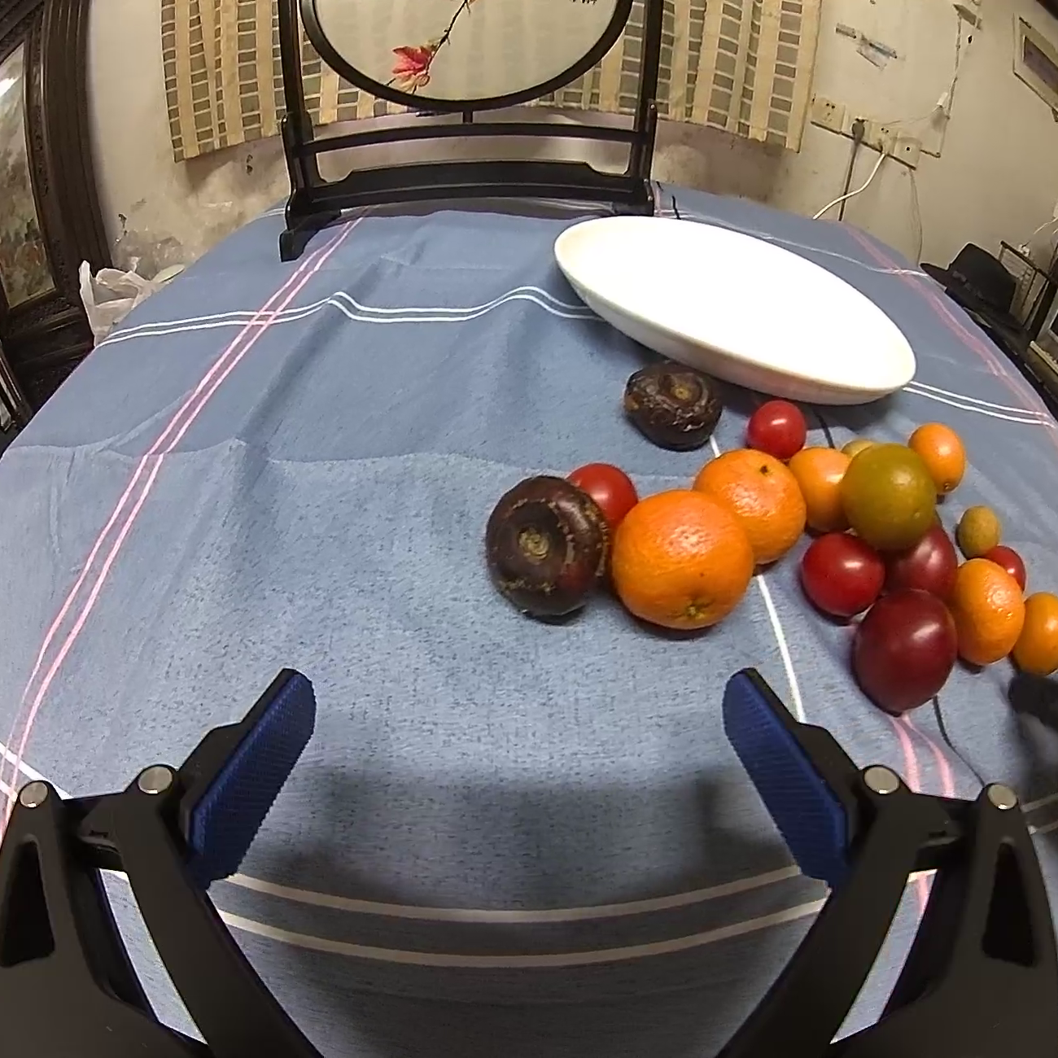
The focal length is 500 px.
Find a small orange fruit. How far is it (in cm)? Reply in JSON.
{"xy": [680, 553], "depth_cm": 13.3}
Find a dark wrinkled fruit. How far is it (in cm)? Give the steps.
Position in the image: (545, 538)
Edges: (509, 599), (583, 491)
Size in pixels = √((583 − 509)² + (599 − 491)²) = 131 px
Physical size ≈ 4.0 cm
Depth = focal length × physical size / size in pixels = 500 × 4.0 / 131 = 15.3 cm
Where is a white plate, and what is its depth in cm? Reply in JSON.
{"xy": [726, 303], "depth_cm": 31.0}
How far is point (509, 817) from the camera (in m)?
0.12
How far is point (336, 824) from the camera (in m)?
0.12
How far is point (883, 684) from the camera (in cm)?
12.5
